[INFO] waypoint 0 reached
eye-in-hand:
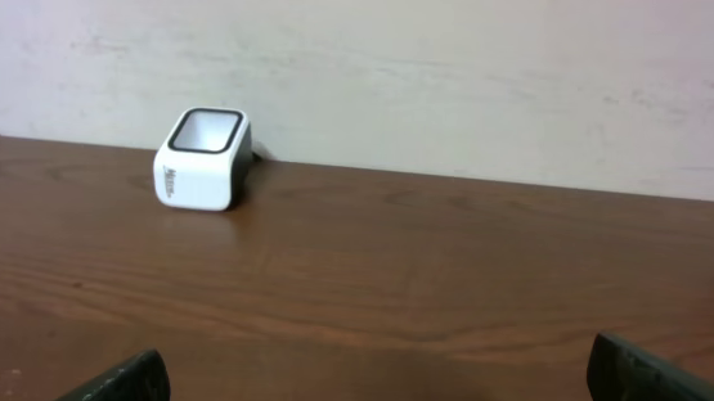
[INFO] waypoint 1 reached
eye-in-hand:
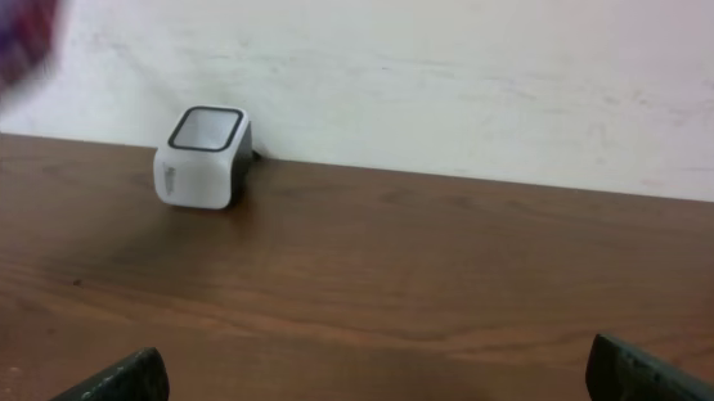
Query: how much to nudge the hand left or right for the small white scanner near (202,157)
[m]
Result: left: 0.18
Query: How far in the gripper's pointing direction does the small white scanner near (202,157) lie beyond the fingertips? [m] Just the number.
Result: 0.37
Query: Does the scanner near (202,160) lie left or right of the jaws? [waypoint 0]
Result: left
